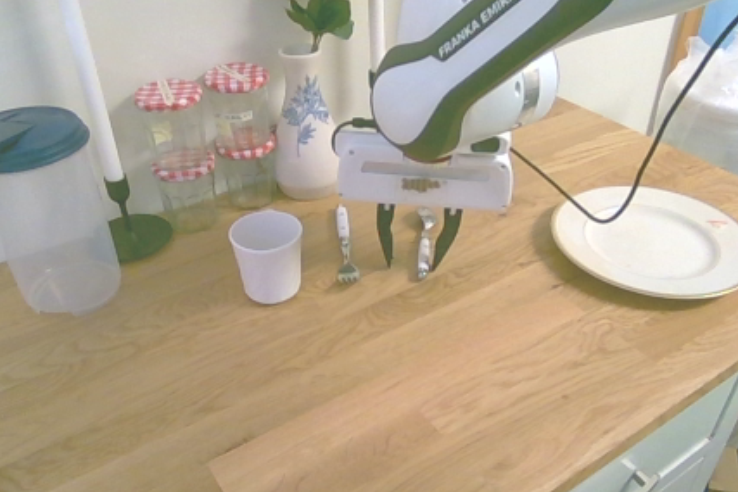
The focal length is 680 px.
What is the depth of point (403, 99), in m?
0.553
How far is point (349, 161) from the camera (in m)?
0.750
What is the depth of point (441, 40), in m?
0.515
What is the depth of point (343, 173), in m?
0.760
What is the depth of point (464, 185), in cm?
75.8
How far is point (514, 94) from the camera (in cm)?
58.2
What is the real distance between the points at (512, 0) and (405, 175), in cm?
31.0
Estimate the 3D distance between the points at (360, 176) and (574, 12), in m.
0.359
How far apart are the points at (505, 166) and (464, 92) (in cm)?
23.0
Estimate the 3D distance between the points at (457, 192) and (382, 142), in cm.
10.2
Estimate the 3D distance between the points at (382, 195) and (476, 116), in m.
0.228
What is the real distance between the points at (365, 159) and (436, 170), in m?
0.079
